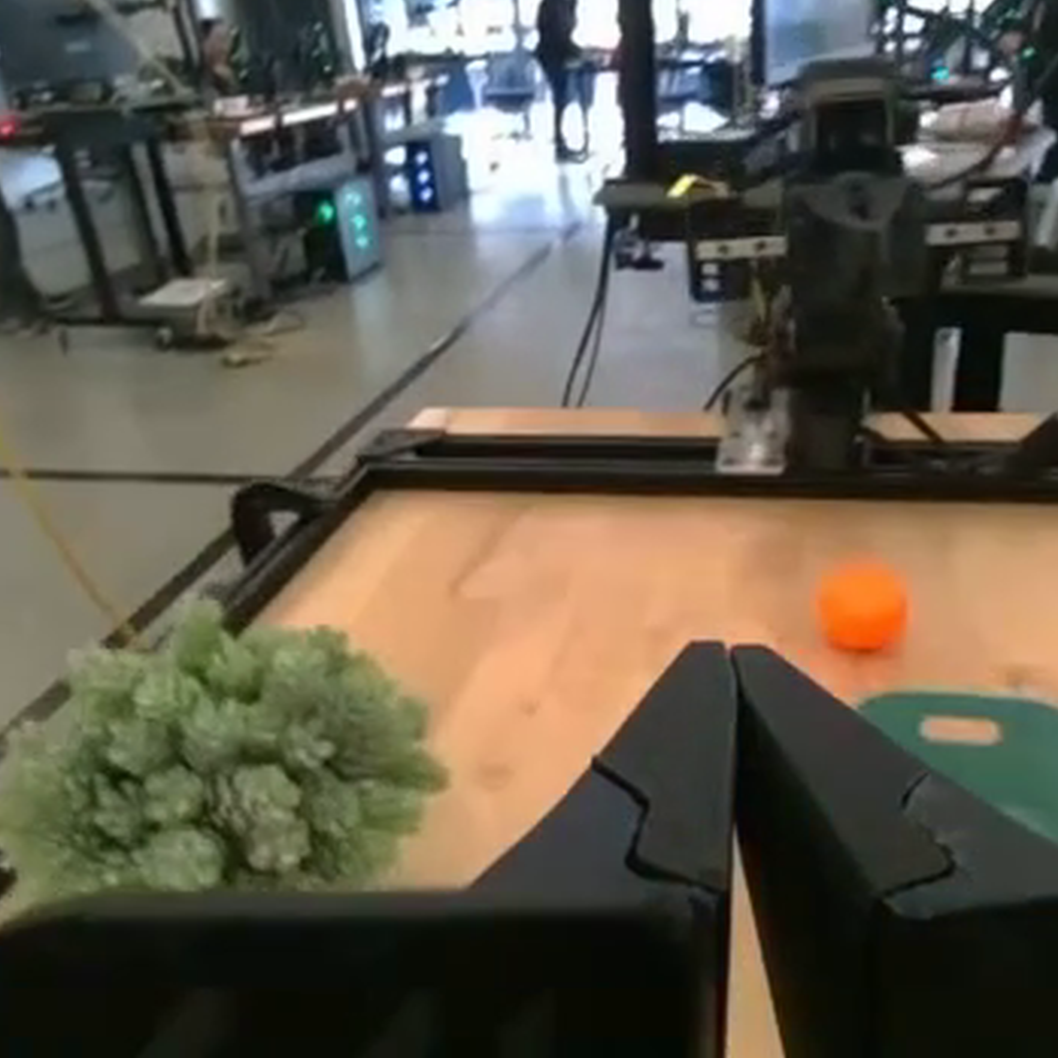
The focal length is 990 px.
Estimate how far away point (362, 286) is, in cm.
449.1
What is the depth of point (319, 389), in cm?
336.0
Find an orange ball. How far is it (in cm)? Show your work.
Pixel: (859, 595)
Endpoints: (816, 606), (907, 606)
Size in the image = 907 - 816 = 91 px
Actual size ≈ 5.0 cm
Distance = focal length * actual size / size in the image = 990 * 5.0 / 91 = 54.4 cm
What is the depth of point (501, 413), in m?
0.884
